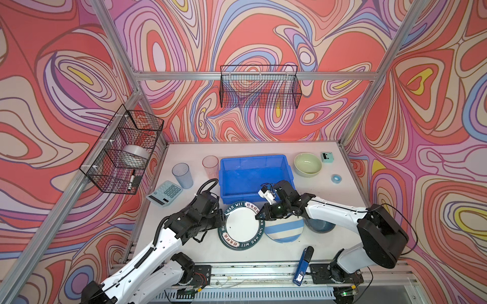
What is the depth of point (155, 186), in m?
1.016
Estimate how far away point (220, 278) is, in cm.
74.2
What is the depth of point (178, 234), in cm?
50.4
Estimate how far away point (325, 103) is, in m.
1.086
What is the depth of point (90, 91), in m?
0.677
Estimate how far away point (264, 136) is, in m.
1.257
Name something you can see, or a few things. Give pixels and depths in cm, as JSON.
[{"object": "blue tape roll", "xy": [334, 181], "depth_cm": 104.3}, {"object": "white tape roll", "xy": [132, 155], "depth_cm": 70.8}, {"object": "blue black handheld tool", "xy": [298, 278], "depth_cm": 71.1}]
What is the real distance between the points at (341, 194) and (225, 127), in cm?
78.1
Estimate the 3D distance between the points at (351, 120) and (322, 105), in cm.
22.9
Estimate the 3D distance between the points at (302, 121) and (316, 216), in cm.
73.1
